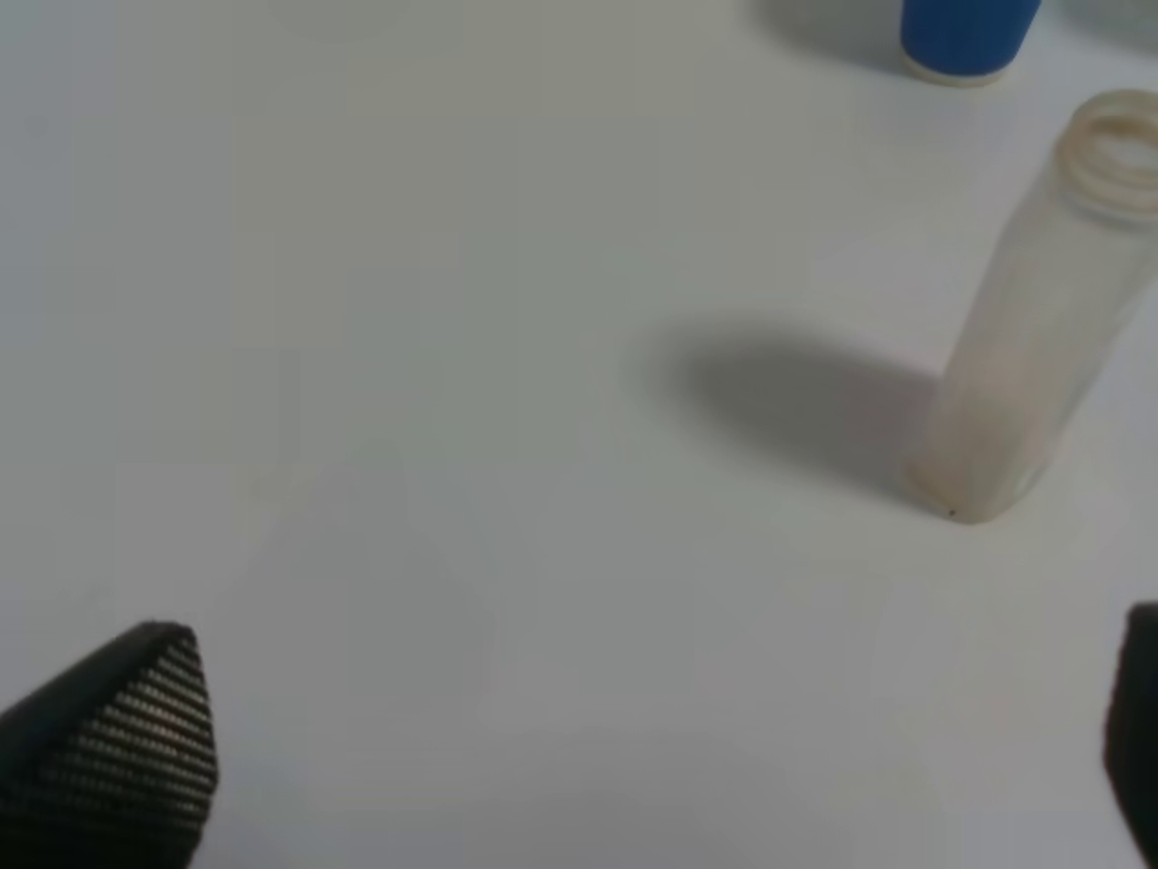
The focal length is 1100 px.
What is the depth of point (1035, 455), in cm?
35.9
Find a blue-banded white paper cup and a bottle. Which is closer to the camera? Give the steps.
Blue-banded white paper cup: at (959, 44), depth ≈ 50.7 cm
Bottle: at (1075, 261), depth ≈ 28.8 cm
Comparison: 28.8 < 50.7
Closer to the camera: bottle
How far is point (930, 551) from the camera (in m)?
0.373
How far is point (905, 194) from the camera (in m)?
0.489
